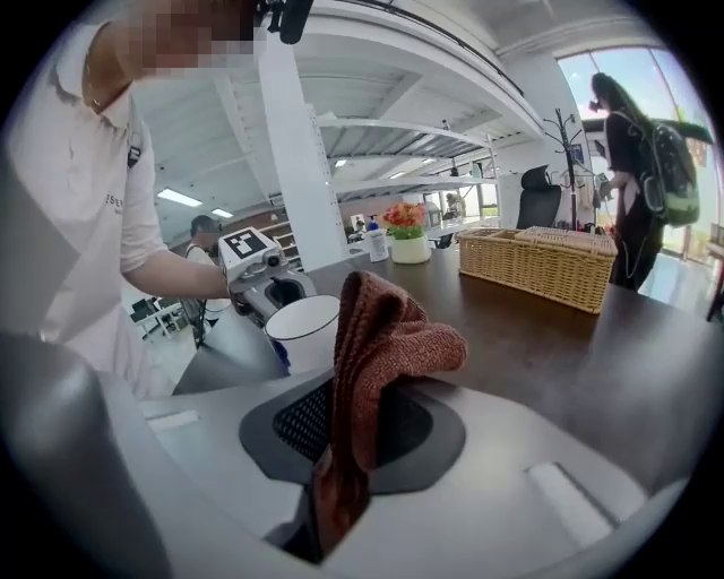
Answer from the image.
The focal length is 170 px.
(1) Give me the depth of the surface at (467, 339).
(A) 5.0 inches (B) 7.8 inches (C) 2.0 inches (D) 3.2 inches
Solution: B
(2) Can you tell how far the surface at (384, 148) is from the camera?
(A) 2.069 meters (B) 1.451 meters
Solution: B
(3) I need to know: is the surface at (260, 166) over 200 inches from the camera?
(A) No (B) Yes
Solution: A
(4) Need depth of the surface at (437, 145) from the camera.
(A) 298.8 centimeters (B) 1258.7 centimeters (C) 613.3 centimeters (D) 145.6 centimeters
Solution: D
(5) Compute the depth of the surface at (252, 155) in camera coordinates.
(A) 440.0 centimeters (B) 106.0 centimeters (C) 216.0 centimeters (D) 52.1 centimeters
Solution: C
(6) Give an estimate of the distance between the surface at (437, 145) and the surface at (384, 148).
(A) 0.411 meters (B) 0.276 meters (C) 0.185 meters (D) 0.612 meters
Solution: D
